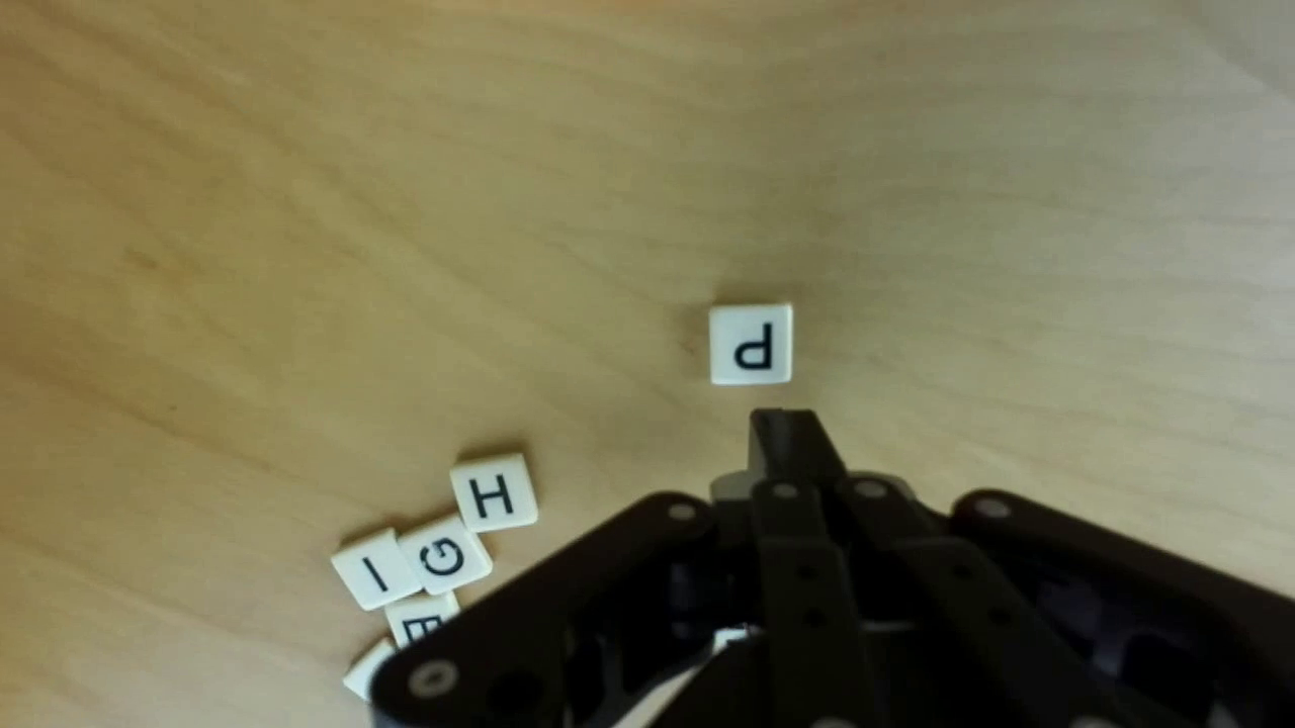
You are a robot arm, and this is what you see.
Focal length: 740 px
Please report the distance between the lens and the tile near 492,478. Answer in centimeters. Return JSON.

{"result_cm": 18.4}

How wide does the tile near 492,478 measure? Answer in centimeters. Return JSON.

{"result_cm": 2.0}

